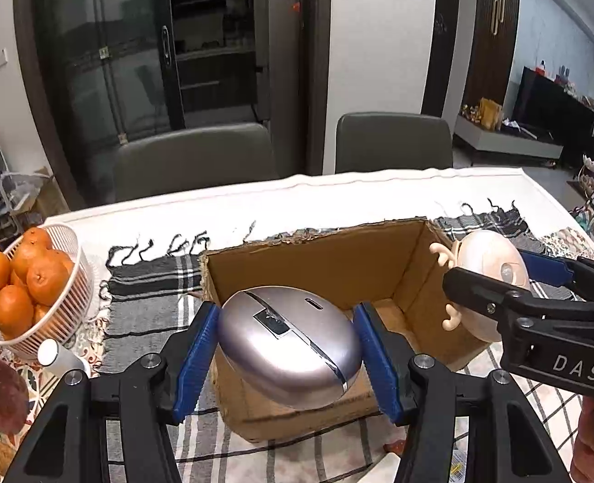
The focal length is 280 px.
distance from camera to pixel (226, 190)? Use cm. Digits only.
55.8
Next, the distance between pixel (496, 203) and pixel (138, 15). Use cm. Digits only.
155.1
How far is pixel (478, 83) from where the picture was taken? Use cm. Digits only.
199.8
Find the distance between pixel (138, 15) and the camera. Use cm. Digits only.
81.1
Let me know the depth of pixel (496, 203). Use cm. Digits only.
56.3
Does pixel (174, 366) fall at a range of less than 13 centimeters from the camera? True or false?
true
